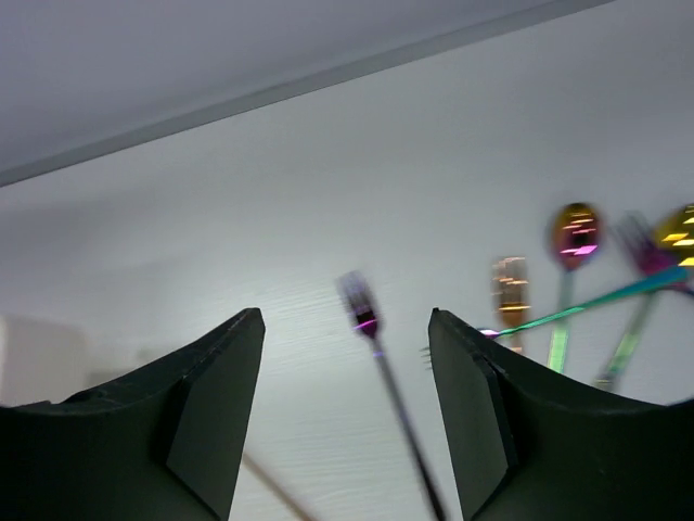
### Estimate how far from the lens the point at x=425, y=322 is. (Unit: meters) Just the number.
0.369

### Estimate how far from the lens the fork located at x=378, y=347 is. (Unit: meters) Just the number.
0.374

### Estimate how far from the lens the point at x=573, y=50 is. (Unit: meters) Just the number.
0.401

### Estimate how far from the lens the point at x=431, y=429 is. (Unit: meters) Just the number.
0.344

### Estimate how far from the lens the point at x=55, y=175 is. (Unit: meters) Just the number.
0.549

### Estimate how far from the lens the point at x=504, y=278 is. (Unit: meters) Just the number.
0.361

